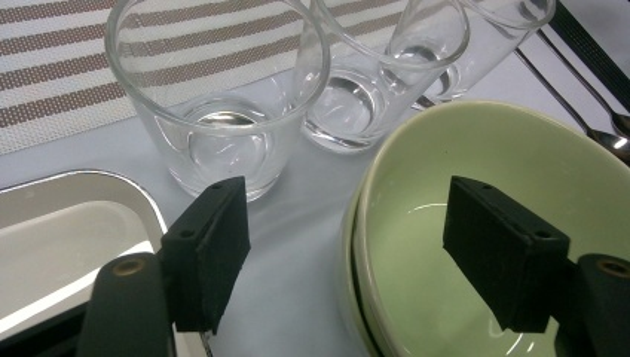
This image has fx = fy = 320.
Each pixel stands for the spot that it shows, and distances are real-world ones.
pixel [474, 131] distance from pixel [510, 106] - 1.6 cm
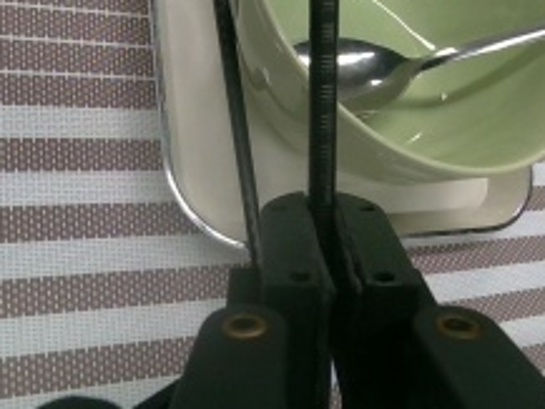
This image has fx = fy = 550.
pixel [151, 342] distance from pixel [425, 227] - 10.9 cm
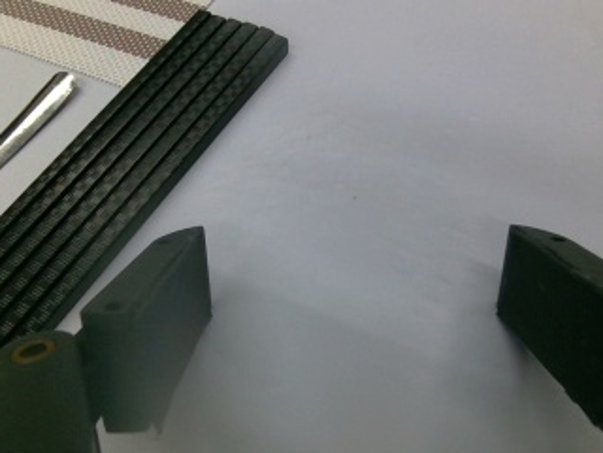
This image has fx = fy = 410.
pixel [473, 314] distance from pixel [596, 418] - 4.0 cm
